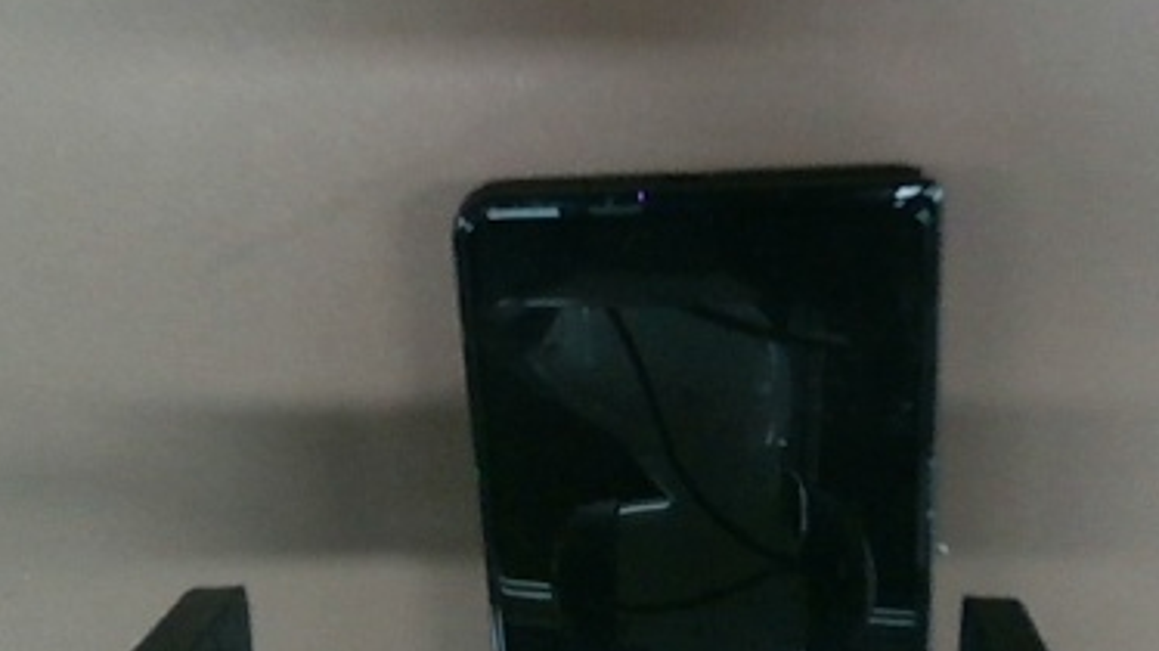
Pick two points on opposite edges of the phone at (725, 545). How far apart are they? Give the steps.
True size ≈ 6.9 cm
Opposite edges: (484, 545), (931, 545)
Size in pixels = 931 - 484 = 447 px
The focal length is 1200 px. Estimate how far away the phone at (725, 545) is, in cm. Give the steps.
Depth = focal length · true size / size in pixels = 1200 · 6.9 / 447 = 18.5 cm
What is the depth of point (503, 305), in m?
0.17
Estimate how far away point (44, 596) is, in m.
0.20
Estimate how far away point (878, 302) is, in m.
0.17
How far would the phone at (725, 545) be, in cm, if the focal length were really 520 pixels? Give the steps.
Depth = focal length · true size / size in pixels = 520 · 6.9 / 447 = 8.0 cm
